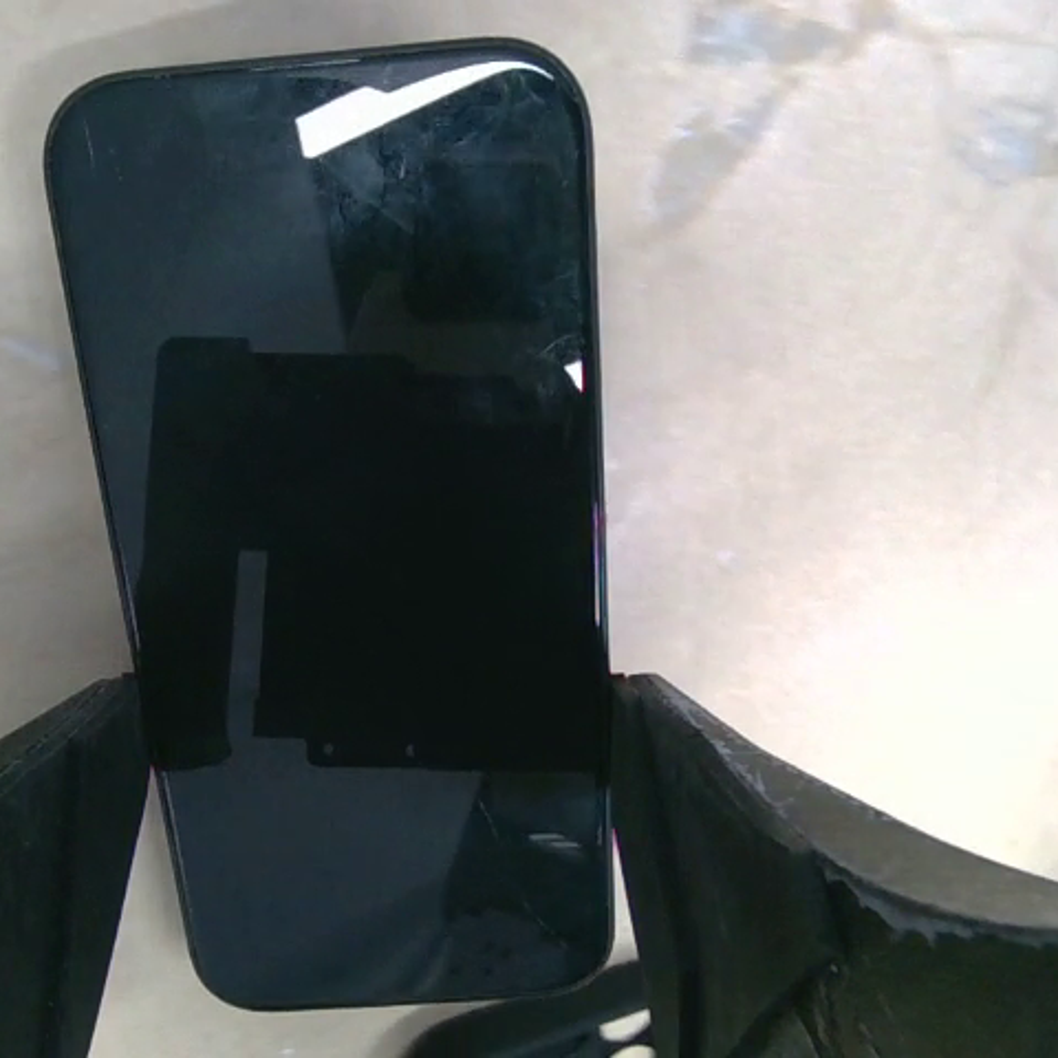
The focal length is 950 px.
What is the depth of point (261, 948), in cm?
15.4
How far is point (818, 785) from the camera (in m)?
0.098
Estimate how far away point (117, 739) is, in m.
0.128
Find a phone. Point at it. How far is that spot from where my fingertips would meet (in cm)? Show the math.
Where the fingertips would meet: at (382, 698), depth: about 14.8 cm
Phone: at (325, 208), depth: about 12.4 cm
Forward = object depth - fingertip depth = 12.4 - 14.8 = -2.4 cm
Right of the fingertips: about -0.6 cm
Down from the fingertips: about -6.8 cm
Total distance = sqrt(forward^2 + right^2 + down^2) = sqrt((-2.4)^2 + (-0.6)^2 + (-6.8)^2) = 7.2 cm
